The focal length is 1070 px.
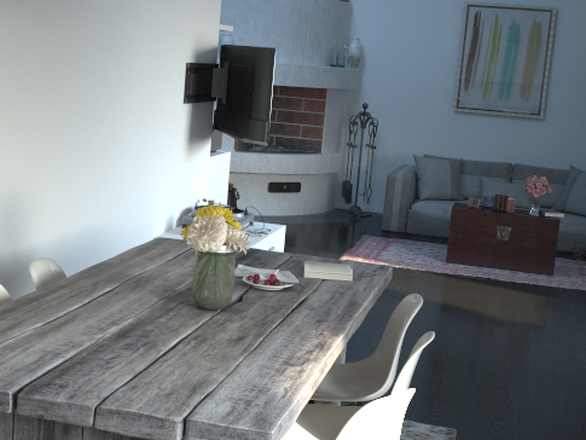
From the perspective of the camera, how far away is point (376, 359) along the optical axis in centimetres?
442

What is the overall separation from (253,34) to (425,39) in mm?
2066

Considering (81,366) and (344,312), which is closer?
(81,366)

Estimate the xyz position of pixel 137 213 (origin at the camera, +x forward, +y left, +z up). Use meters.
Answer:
(6.29, 0.92, 0.04)

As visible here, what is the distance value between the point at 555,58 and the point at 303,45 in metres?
2.72

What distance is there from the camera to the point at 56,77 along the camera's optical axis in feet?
16.4

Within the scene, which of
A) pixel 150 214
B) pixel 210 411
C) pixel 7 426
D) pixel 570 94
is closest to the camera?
pixel 210 411

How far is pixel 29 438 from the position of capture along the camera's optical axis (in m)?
2.96

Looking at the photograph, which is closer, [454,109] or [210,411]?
[210,411]

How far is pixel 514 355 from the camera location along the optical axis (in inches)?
258

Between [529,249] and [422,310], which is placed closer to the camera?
[422,310]

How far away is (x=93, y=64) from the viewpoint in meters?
5.41

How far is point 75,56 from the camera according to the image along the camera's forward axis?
518 centimetres

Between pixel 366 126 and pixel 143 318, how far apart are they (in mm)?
8785

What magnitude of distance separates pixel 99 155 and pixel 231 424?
3221 mm

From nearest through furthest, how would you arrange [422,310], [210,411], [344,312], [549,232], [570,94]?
[210,411], [344,312], [422,310], [549,232], [570,94]

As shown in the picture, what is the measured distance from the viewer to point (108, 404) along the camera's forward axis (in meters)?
2.70

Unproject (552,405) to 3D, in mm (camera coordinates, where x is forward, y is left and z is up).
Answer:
(5639, -1353, -968)

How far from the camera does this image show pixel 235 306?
152 inches

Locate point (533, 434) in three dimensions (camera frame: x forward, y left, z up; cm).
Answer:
(516, -115, -103)

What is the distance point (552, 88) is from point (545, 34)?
1.92 feet

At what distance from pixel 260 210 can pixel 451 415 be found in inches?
243

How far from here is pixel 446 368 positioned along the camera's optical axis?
6.16 meters
